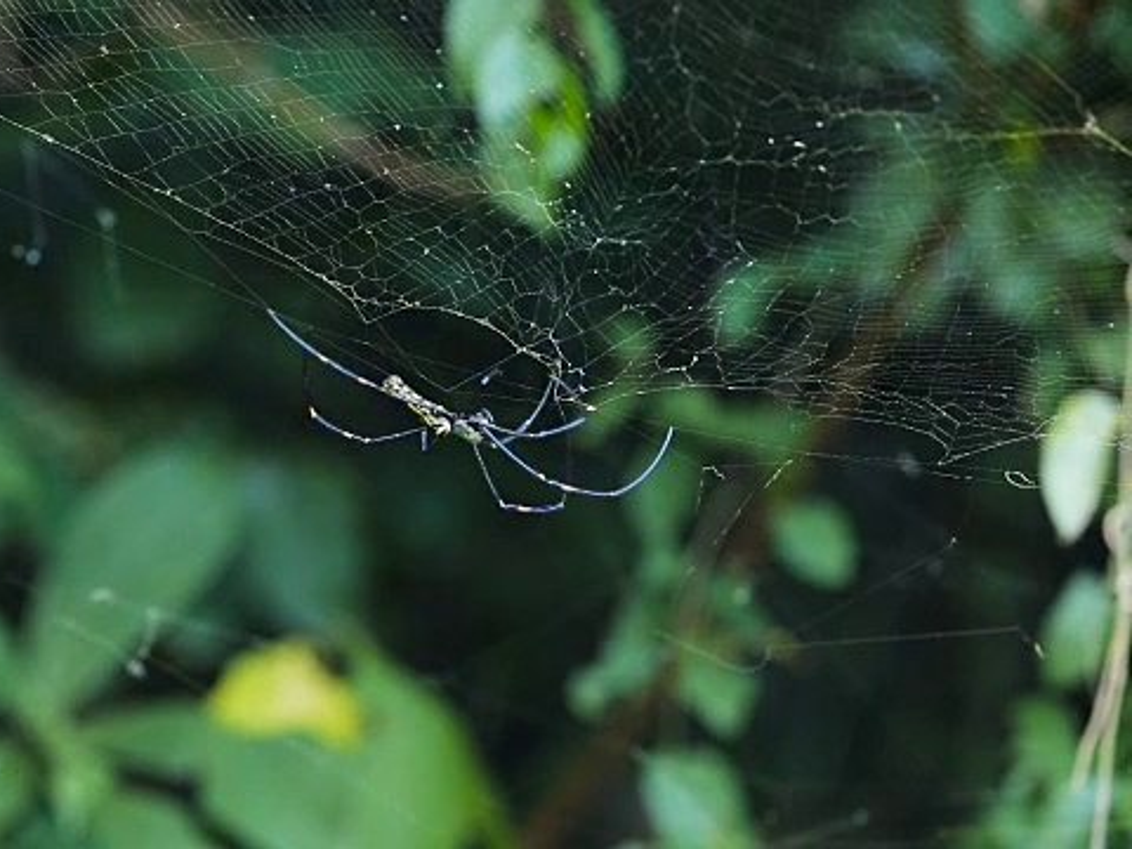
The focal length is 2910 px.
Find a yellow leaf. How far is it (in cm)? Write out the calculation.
Location: (286, 696)
Edge pixels: (218, 682), (359, 713)
Apparent size = sqrt((359 - 218)^2 + (713 - 682)^2) = 144 px
True size: about 5.7 cm
Distance from the camera = focal length * true size / apparent size = 2910 * 5.7 / 144 = 115.2 cm
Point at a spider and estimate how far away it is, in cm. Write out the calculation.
Location: (470, 432)
Edge pixels: (267, 314), (630, 489)
Apparent size = sqrt((630 - 267)^2 + (489 - 314)^2) = 403 px
True size: about 13.2 cm
Distance from the camera = focal length * true size / apparent size = 2910 * 13.2 / 403 = 95.3 cm
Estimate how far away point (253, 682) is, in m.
1.15
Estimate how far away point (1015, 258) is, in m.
0.91
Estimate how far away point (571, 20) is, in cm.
88.2
